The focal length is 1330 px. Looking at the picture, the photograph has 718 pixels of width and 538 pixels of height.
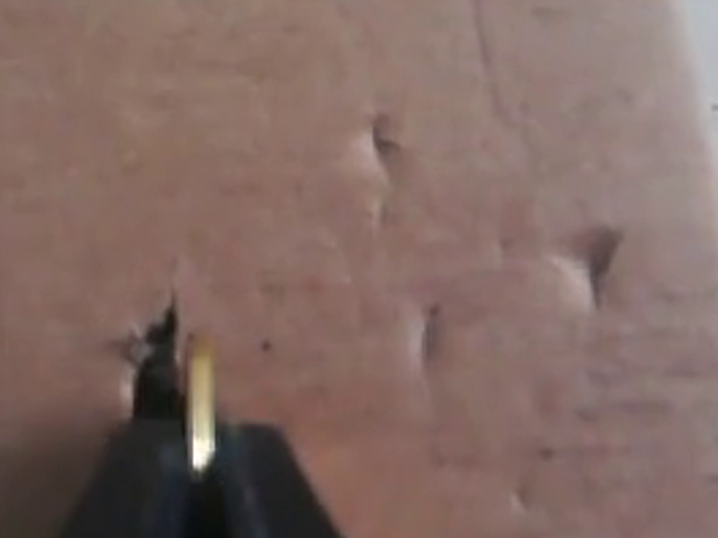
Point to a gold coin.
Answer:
(197, 400)

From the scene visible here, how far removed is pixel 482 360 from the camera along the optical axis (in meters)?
0.15

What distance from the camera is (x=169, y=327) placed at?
0.488ft

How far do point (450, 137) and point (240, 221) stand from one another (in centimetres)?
2.7

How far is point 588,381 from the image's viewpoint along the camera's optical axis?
15.3 cm

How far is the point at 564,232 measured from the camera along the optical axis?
15.8 cm

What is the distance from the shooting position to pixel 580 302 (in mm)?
156

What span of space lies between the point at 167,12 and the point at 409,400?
55mm

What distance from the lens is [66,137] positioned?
153 mm

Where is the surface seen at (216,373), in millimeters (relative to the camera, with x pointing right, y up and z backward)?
(-16, -12, -148)

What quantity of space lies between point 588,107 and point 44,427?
74mm

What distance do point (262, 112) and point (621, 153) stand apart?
0.04m

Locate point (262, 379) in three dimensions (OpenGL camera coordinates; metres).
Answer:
(-0.011, -0.012, -0.148)

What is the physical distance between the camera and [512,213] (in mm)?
158

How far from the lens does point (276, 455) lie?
11.0 centimetres
